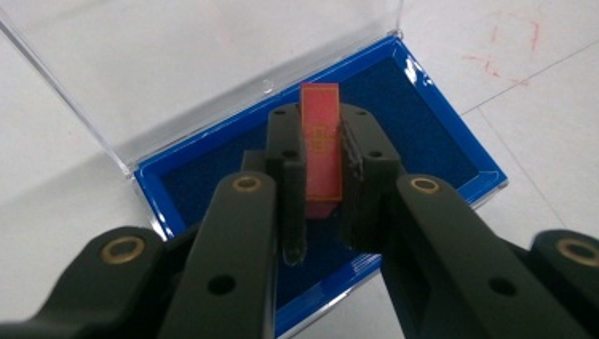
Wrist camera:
Which lies at a shorter distance from the camera: the small red block at x=321, y=146 or point x=15, y=306?
the small red block at x=321, y=146
How far is the small red block at x=321, y=146 to the open blue case at x=433, y=146?
around 69 mm
How far does the camera sit from the open blue case at x=433, y=146?
around 151 mm
what is distance of point x=71, y=231 to the camera
around 140 mm
Estimate the distance that separates point x=309, y=322 and point x=71, y=231.
around 103 mm
Work out how far point x=50, y=88 is from the camera's viewpoint.
around 156 mm
Figure out whether point x=168, y=152 or point x=580, y=7 is nearer the camera.
point x=168, y=152
